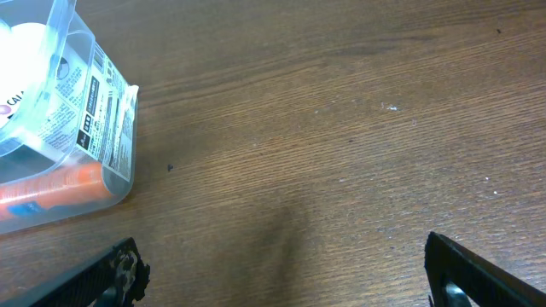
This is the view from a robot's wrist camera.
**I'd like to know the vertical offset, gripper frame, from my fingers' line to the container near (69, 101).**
0.033 meters up.

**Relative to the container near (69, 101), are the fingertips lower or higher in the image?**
Lower.

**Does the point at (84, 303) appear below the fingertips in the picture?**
Yes.

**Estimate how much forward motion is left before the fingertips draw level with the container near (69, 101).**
0.078 meters.

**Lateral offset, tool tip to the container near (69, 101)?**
0.112 meters to the left.

